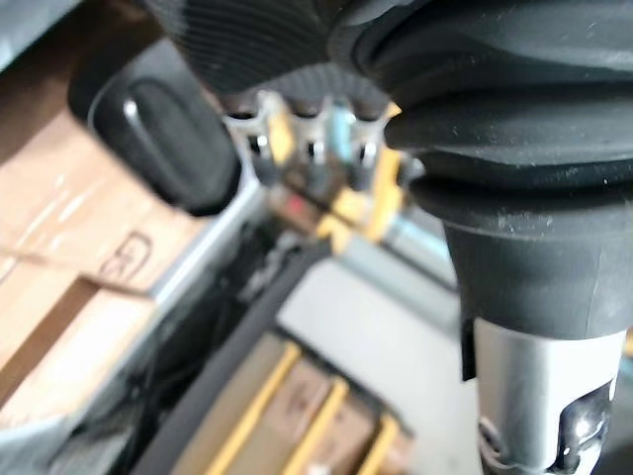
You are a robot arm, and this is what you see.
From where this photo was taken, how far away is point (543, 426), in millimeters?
82 millimeters
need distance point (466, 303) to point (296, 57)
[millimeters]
82 millimeters
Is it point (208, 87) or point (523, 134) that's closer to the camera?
point (523, 134)
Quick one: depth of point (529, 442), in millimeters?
88 millimeters
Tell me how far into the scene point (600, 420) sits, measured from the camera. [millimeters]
78 millimeters
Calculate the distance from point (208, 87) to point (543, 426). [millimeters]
138 millimeters
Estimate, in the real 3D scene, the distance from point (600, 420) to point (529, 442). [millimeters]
20 millimeters
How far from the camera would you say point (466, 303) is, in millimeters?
83 millimeters
